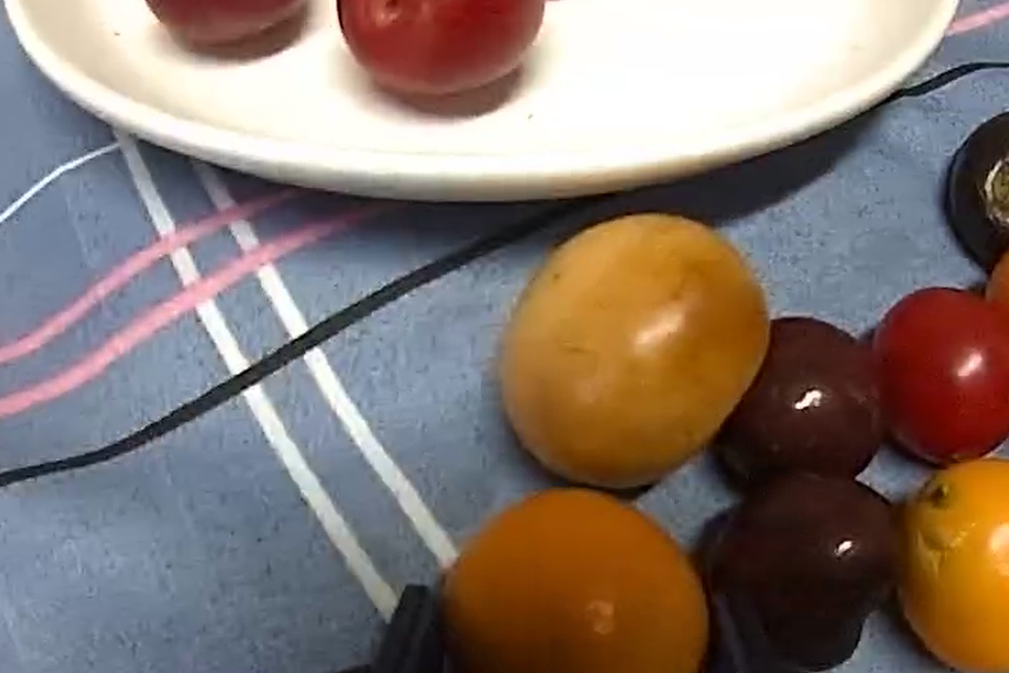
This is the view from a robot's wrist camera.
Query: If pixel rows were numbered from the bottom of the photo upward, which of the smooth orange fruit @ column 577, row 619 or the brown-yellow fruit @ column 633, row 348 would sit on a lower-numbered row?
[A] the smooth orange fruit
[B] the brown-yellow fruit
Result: [A] the smooth orange fruit
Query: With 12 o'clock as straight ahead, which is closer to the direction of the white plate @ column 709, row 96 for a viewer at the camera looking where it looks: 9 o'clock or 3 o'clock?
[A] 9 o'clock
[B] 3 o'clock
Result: [B] 3 o'clock
